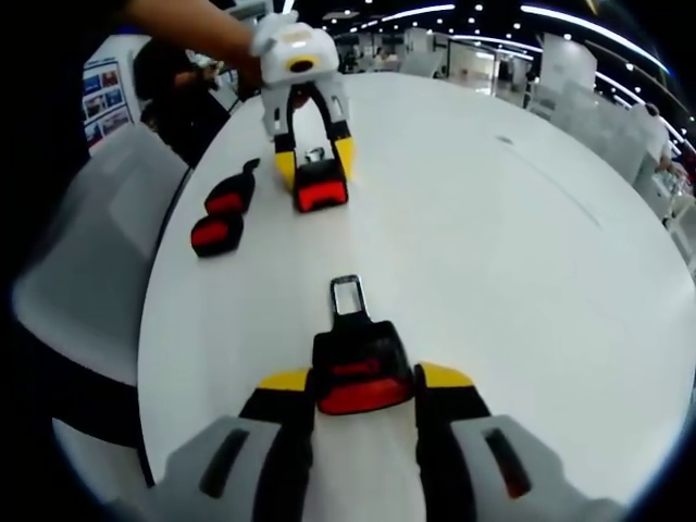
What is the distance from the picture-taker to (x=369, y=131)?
0.355m

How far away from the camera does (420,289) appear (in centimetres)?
15.8

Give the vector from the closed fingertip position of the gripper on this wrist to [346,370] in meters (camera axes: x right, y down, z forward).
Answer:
(-0.009, -0.012, -0.024)

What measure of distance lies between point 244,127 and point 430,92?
25.19 inches

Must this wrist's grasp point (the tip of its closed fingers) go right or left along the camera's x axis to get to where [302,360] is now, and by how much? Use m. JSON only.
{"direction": "left", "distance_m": 0.037}

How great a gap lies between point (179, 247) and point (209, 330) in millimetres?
137

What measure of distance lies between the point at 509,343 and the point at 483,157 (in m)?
0.282

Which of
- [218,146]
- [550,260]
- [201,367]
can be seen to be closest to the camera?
[201,367]

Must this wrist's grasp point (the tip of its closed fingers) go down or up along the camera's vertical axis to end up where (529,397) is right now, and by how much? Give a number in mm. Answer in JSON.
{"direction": "down", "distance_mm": 24}

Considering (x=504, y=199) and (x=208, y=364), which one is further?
(x=504, y=199)

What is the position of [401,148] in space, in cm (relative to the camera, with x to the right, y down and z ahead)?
(6.7, -17.2, 29.9)

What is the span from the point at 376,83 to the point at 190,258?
3.462 ft

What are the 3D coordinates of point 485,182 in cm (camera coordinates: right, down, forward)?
(15.9, -10.4, 23.7)

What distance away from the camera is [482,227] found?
0.623ft

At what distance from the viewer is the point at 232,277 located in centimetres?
17.9

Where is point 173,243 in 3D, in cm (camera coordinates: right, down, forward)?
(-23.3, -3.0, 22.4)

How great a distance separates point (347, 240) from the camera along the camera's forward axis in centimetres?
19.2

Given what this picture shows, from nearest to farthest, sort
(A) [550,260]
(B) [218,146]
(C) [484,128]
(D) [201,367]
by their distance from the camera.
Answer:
(D) [201,367], (A) [550,260], (C) [484,128], (B) [218,146]

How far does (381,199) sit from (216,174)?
0.991ft

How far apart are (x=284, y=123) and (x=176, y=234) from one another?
198mm

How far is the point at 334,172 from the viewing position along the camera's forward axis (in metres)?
0.207

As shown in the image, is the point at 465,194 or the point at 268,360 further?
the point at 465,194

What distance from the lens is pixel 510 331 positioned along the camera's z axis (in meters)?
0.130

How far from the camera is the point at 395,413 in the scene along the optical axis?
10.9 centimetres

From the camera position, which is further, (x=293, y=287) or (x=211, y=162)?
(x=211, y=162)

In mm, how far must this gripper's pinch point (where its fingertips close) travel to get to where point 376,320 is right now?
35

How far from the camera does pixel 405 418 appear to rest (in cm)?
10.7
